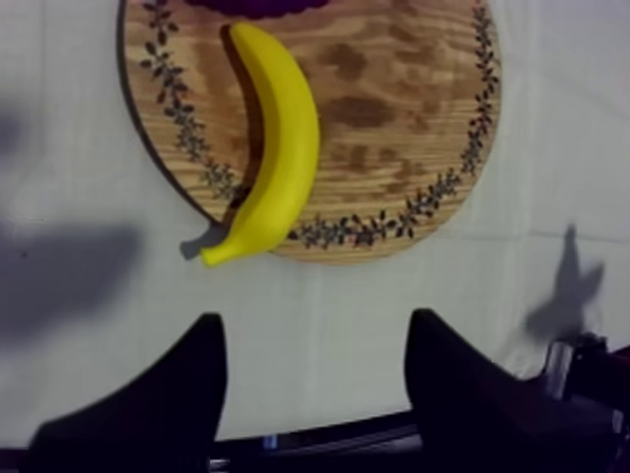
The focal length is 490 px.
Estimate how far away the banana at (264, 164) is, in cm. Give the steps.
Physical size ≈ 13.9 cm
Edge pixels: (253, 253), (281, 43)
Size in the image = sqrt((281 - 253)^2 + (253 - 43)^2) = 212 px
Distance from the camera = focal length * physical size / size in the image = 490 * 13.9 / 212 = 32.1 cm
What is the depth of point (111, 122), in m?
0.29
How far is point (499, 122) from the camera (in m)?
0.44
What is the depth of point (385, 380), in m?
0.40
